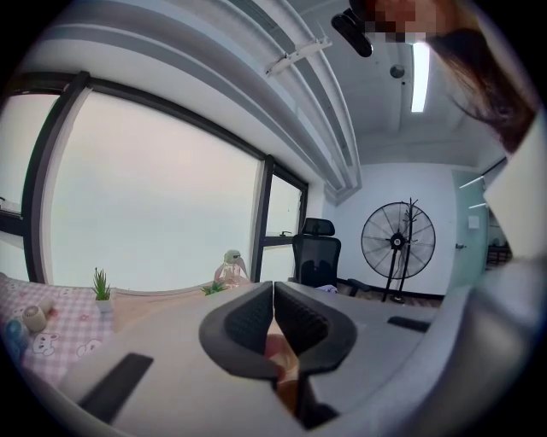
(1) How far off is the surface at (287, 182) from whoever took this picture?
[a] 2.53 metres [b] 1.62 metres
Solution: b
(2) what is distance of the surface at (242, 161) to the camera
[a] 0.55 metres [b] 4.71 metres [c] 2.31 metres [d] 1.13 metres
Solution: d
(3) The surface at (305, 151) is how far from the camera?
[a] 3.11 metres [b] 4.76 metres [c] 1.33 metres [d] 2.04 metres
Solution: c
(4) which one closer to camera, the surface at (248, 173) or the surface at (293, 227)?
[a] the surface at (248, 173) [b] the surface at (293, 227)
Solution: a
(5) What's the z-distance of the surface at (296, 199) from the camera?
[a] 8.49 metres [b] 3.97 metres [c] 1.86 metres
Solution: c
(6) distance the surface at (293, 227) and the surface at (375, 173)
[a] 3.82 metres [b] 2.13 metres
Solution: b
